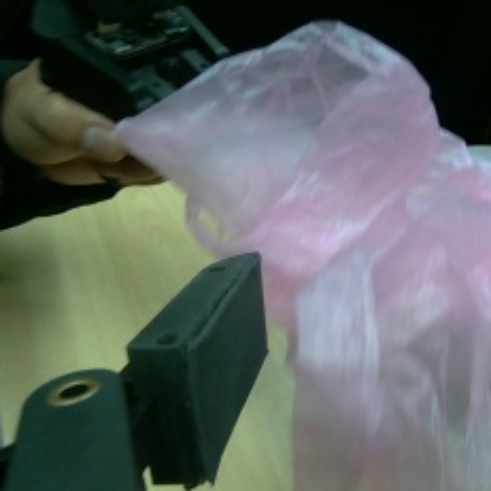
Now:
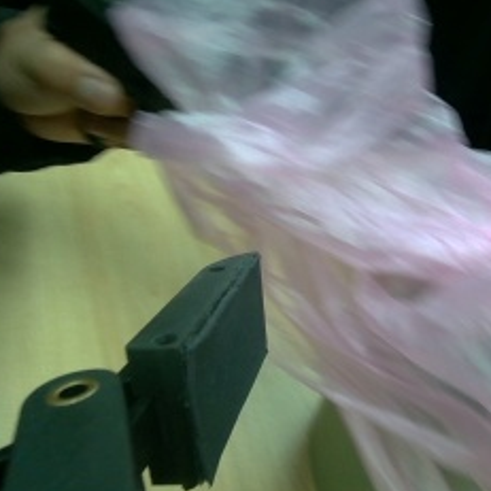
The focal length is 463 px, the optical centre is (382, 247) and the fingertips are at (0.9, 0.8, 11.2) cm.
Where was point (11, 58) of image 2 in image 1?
[20, 114]
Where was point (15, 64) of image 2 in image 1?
[24, 120]
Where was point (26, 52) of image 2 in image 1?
[32, 107]
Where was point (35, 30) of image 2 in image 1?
[37, 84]
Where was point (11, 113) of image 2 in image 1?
[29, 165]
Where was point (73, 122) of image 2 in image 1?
[87, 165]
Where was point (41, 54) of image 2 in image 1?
[46, 108]
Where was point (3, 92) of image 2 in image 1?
[16, 146]
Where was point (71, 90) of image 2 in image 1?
[79, 141]
